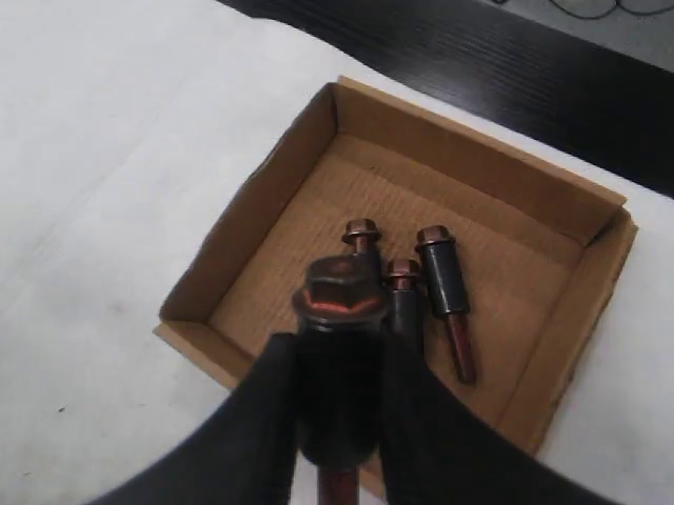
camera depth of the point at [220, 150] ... 31.0 centimeters
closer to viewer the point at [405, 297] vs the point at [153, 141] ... the point at [405, 297]
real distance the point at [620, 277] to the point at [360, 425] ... 20.1 centimeters
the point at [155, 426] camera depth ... 25.4 centimeters
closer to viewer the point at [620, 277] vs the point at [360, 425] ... the point at [360, 425]
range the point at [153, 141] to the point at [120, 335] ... 11.9 centimeters
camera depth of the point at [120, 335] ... 27.4 centimeters
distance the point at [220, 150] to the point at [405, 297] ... 14.4 centimeters
